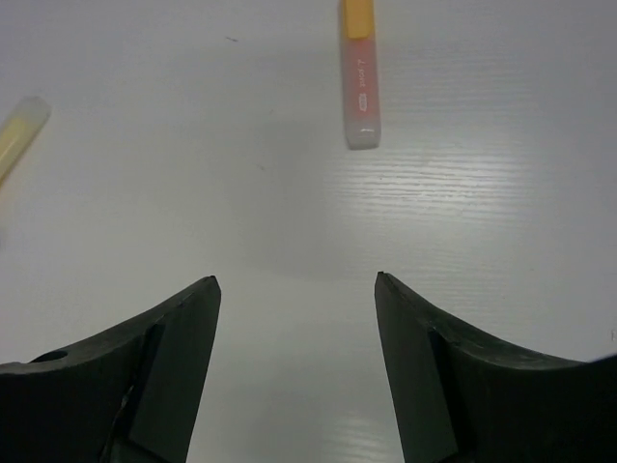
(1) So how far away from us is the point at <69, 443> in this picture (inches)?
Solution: 2.4
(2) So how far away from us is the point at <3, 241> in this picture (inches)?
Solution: 12.0
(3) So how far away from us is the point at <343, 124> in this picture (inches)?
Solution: 10.8
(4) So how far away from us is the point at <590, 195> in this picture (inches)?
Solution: 9.5
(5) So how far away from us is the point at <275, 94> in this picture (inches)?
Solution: 11.2
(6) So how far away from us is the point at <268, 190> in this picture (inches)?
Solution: 10.9
